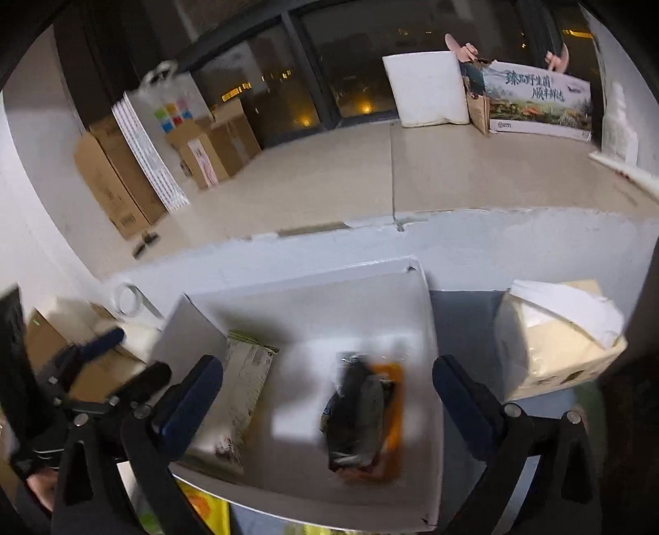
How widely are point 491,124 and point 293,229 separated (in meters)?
0.435

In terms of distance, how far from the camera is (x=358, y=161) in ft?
1.263

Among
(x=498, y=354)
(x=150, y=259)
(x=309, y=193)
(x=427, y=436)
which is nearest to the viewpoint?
(x=427, y=436)

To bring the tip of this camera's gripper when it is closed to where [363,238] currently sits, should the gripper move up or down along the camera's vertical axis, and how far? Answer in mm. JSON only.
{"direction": "up", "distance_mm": 87}

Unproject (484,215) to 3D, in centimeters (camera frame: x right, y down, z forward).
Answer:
(16.0, -6.9, 21.0)

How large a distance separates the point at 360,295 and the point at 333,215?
100 mm

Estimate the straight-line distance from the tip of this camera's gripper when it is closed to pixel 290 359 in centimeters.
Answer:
19.6

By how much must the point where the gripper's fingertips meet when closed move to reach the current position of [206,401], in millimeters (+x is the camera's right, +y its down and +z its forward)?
(-48, 10, -44)

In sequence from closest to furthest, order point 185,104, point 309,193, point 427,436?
point 427,436
point 309,193
point 185,104

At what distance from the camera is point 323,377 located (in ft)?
0.916

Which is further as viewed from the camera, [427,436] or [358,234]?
[358,234]

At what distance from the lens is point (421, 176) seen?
0.287 meters

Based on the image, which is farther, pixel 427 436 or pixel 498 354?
pixel 498 354

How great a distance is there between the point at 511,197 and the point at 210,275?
438 mm

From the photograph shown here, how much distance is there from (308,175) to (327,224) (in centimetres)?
18.2

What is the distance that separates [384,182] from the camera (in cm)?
30.4

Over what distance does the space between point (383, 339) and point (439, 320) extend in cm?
7.2

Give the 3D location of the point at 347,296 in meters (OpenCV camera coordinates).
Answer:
(0.022, 0.012, 0.247)

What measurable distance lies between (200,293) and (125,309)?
1.348 feet

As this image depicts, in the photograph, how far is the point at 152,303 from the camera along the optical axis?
0.549 meters

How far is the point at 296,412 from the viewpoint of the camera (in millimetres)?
257

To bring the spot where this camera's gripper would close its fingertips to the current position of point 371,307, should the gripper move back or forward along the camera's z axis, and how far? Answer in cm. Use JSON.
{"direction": "forward", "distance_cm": 12.4}

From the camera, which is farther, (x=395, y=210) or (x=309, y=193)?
(x=309, y=193)

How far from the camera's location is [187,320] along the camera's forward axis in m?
0.291

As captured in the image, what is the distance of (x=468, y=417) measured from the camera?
0.070 metres

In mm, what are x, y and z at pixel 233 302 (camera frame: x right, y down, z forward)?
(-107, 21, 283)

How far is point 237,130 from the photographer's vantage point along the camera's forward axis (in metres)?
0.602
